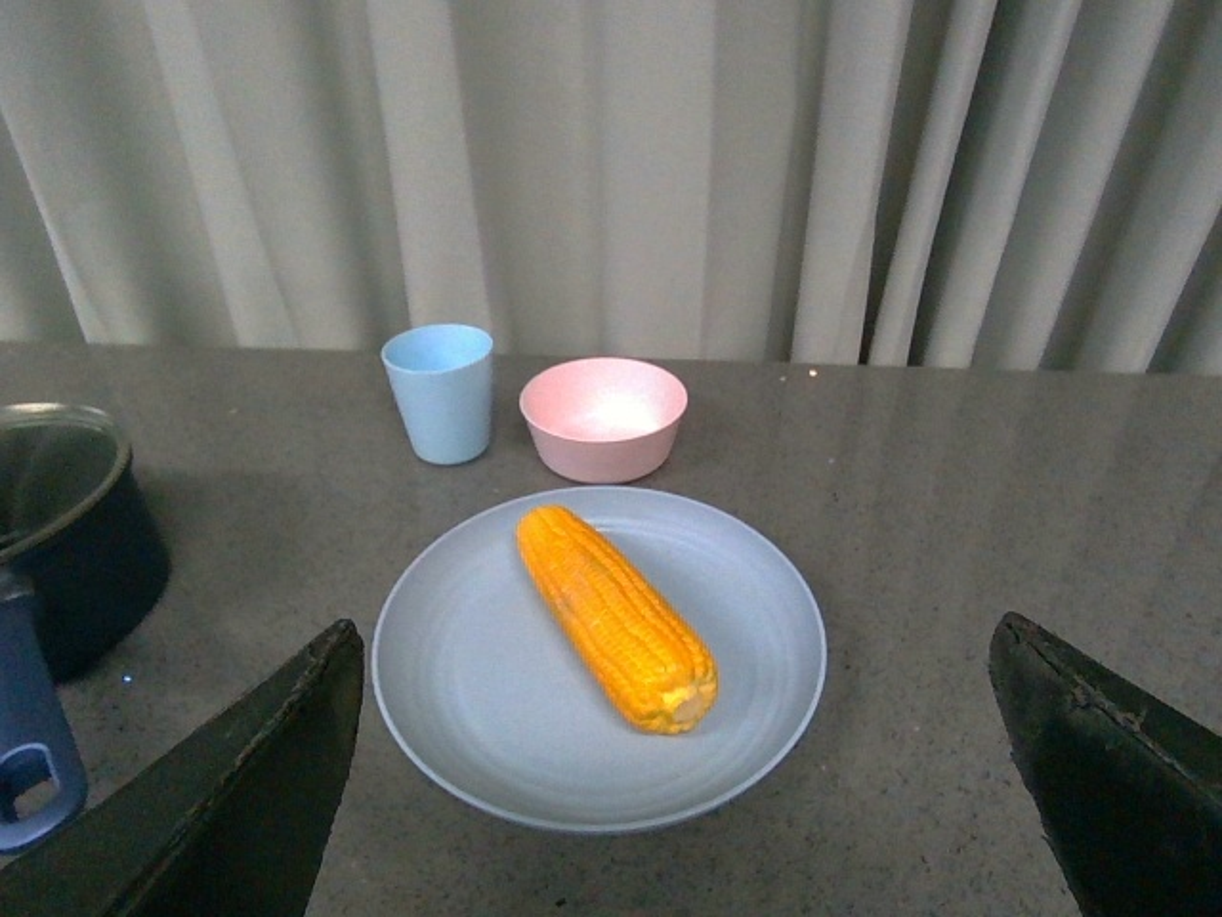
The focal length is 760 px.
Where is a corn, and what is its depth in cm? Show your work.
Location: (652, 663)
Edge pixels: (576, 649), (649, 584)
Span in pixels = sqrt((649 - 576)**2 + (649 - 584)**2) = 98 px
True span ~ 4.8 cm
Depth = focal length * true span / span in pixels = 760 * 4.8 / 98 = 37.2 cm
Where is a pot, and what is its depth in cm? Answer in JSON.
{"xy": [83, 549], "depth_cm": 38.4}
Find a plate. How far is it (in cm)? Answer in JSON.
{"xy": [489, 702], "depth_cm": 37.5}
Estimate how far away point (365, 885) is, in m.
0.305
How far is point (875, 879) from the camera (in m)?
0.307
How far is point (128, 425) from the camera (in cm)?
61.3
